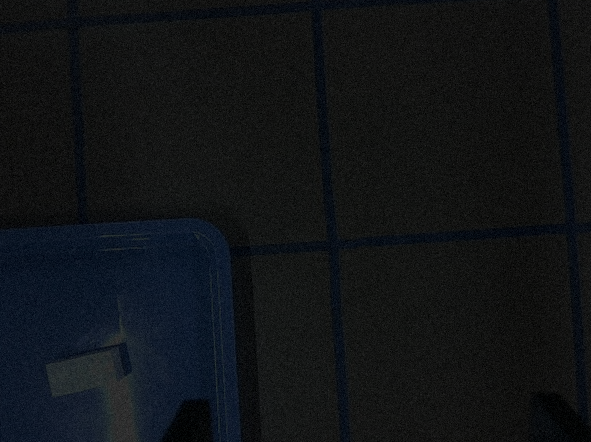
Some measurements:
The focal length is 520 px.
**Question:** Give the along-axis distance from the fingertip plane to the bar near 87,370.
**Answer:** Approximately 32.4 cm

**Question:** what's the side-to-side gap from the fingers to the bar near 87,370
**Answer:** 24.2 cm to the left

